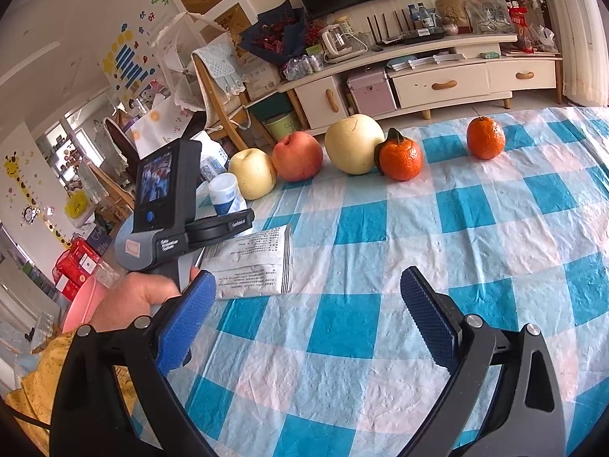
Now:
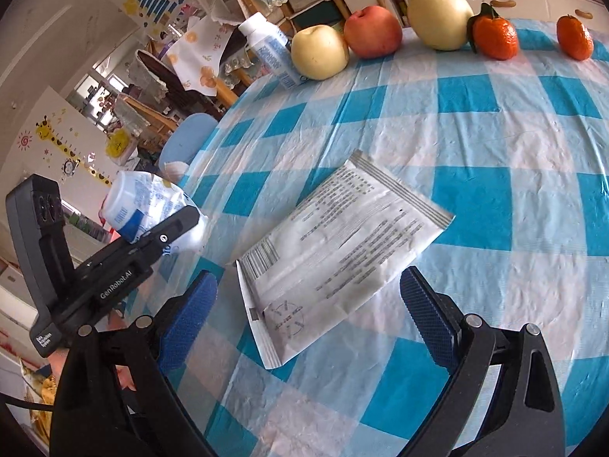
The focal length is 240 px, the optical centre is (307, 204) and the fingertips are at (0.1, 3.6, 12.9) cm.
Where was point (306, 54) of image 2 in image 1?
[238, 179]
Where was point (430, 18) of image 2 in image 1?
[340, 149]
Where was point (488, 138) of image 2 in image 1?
[369, 267]
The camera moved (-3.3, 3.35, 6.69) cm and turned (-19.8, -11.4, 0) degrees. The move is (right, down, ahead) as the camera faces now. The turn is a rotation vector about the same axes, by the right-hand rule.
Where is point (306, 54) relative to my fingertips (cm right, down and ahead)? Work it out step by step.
Match in image 1: (238, 179)
Lens distortion: too large to triangulate
Estimated depth ≈ 26.1 cm
Right of the camera ≈ -0.2 cm
Down from the camera ≈ -19.1 cm
Offset = (right, down, depth) - fingertips = (-0.2, -19.1, 26.1) - (0.1, 3.6, 12.9) = (-0.3, -22.7, 13.2) cm
Would the fingertips close on that exact spot? no
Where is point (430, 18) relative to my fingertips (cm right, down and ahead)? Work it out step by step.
Match in image 1: (340, 149)
Lens distortion: too large to triangulate
Estimated depth ≈ 16.7 cm
Right of the camera ≈ 12.8 cm
Down from the camera ≈ -19.4 cm
Offset = (right, down, depth) - fingertips = (12.8, -19.4, 16.7) - (0.1, 3.6, 12.9) = (12.7, -23.0, 3.8) cm
Would the fingertips close on that exact spot? no
